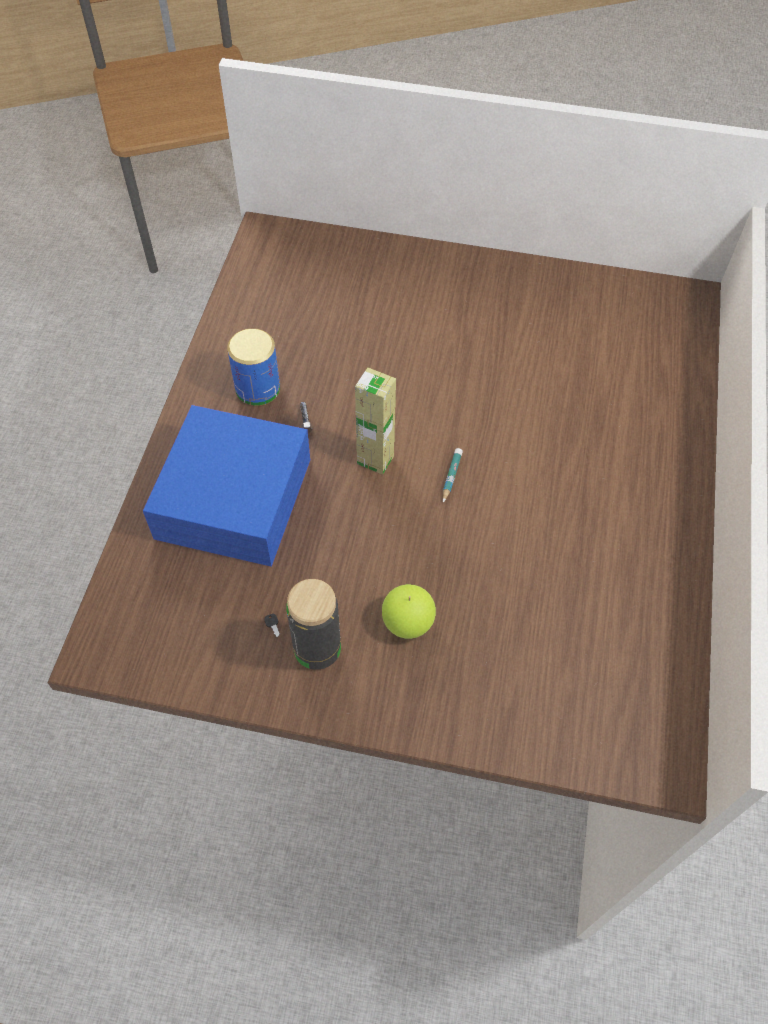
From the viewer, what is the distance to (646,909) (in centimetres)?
201.9

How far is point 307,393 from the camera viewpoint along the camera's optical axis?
5.179 feet

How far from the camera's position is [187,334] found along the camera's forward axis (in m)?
2.87

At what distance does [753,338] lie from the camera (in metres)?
1.42

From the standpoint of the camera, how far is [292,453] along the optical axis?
141.4cm

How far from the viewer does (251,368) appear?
148.0cm

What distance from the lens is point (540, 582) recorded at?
1394mm

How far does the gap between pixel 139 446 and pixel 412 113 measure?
1.39m

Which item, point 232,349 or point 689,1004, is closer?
point 232,349

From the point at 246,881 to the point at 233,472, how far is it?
1071 millimetres

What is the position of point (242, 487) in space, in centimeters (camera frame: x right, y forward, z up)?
(-20.5, 138.1, 3.5)

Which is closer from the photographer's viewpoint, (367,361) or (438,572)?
(438,572)

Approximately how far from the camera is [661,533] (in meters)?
1.44

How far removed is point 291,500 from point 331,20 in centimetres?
277.0

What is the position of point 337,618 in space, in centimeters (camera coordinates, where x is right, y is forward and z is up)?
(-6.0, 123.3, -13.8)

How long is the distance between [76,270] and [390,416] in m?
1.99
